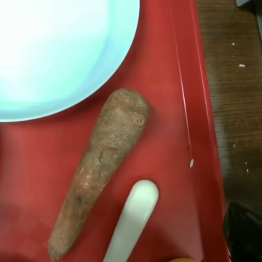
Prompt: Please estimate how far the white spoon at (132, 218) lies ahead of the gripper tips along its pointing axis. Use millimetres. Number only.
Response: 56

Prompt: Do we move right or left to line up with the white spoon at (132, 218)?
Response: right

